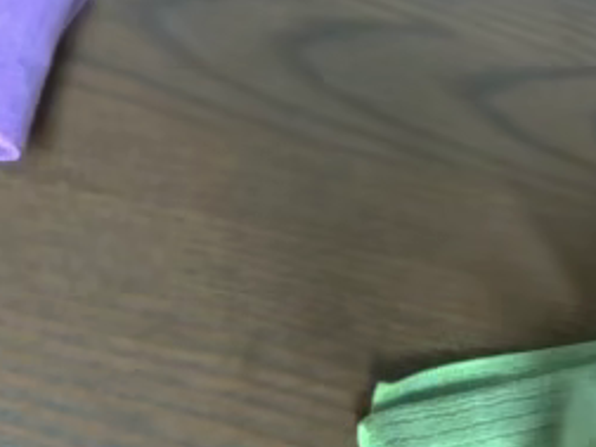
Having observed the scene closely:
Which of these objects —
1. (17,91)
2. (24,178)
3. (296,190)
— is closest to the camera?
(17,91)

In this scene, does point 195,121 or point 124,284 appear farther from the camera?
point 195,121

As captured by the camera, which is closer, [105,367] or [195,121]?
[105,367]

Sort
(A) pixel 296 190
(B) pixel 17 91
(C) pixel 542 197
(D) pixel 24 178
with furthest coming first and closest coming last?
(C) pixel 542 197, (A) pixel 296 190, (D) pixel 24 178, (B) pixel 17 91

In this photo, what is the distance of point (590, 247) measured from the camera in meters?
0.441

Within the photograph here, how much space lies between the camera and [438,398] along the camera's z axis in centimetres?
39.2

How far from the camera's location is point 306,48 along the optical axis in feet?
1.479

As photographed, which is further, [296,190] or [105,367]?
[296,190]

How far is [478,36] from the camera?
0.477 meters

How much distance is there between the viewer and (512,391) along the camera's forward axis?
40.0cm

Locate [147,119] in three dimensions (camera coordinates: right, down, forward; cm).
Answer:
(-7.9, -5.5, 41.7)

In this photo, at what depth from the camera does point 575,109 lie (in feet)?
1.550

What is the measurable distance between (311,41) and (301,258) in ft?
0.436

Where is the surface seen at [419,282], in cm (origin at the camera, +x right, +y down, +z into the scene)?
(6.7, 3.2, 41.4)

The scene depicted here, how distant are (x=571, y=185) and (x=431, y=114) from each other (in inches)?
3.70

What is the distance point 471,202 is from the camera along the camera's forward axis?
1.433 feet

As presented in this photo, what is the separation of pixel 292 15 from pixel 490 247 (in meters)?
0.177

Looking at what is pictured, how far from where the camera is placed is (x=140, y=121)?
1.365 ft

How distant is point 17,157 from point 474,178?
0.245 m

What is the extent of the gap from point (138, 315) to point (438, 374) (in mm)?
157

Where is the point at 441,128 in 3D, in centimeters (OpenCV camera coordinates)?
(8.4, -5.5, 44.9)

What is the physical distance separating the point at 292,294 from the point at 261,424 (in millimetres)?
68

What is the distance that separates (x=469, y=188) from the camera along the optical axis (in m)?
0.440
